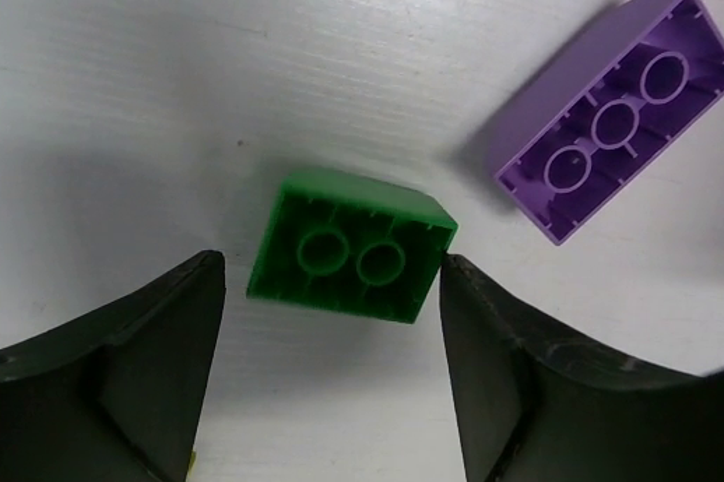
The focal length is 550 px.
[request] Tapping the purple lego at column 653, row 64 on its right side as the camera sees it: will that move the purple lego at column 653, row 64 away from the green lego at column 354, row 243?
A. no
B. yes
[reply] A
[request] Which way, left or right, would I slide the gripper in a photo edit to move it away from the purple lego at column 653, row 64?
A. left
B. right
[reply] A
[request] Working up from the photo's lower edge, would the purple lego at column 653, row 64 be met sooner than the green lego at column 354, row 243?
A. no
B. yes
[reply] A
